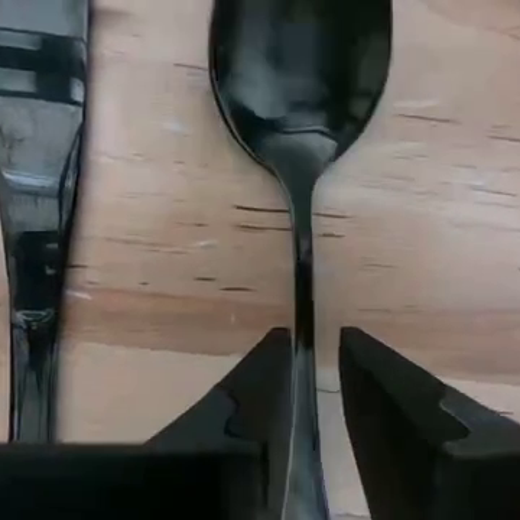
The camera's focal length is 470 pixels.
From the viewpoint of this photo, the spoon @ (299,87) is one hundred five millimetres away.
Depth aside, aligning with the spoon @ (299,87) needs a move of three millimetres left and fifty-six millimetres up.
